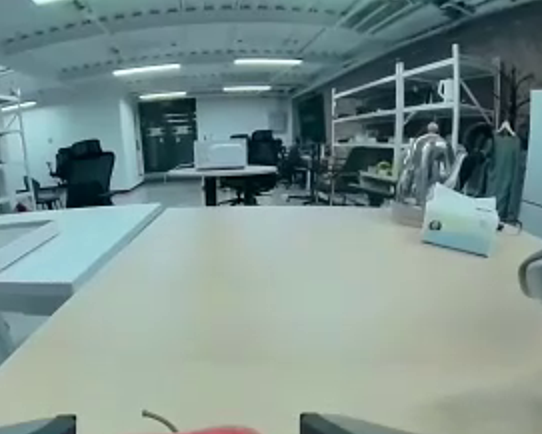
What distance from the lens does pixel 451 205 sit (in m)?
0.581

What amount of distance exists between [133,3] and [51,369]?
4395mm

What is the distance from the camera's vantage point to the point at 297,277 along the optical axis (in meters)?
0.413

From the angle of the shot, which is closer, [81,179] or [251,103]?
[81,179]

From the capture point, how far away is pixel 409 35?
418.5 cm

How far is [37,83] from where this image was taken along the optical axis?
448.5 cm

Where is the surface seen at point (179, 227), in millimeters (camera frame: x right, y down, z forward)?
(-199, 18, 645)

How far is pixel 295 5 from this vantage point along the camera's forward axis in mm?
3919

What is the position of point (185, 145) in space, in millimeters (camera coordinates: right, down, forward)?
(-1520, -1361, 5439)

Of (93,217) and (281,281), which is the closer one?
(281,281)

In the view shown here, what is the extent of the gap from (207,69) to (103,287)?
576.2 centimetres

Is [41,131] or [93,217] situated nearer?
[93,217]

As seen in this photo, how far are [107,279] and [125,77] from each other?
5.813 m

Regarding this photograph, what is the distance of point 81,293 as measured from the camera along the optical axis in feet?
1.042

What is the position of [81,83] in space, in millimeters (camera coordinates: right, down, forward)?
(-3300, -2649, 4771)

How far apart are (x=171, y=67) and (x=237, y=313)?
18.765 ft

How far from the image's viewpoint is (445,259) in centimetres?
51.5

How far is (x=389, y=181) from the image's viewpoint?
424.4 centimetres

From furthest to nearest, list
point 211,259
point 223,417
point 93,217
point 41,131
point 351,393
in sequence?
point 41,131
point 93,217
point 211,259
point 351,393
point 223,417

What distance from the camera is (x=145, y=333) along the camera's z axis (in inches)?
10.12

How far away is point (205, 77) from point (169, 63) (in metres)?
0.693

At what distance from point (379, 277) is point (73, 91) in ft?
20.394

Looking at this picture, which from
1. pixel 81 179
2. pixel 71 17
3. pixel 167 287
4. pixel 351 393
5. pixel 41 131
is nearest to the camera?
pixel 351 393
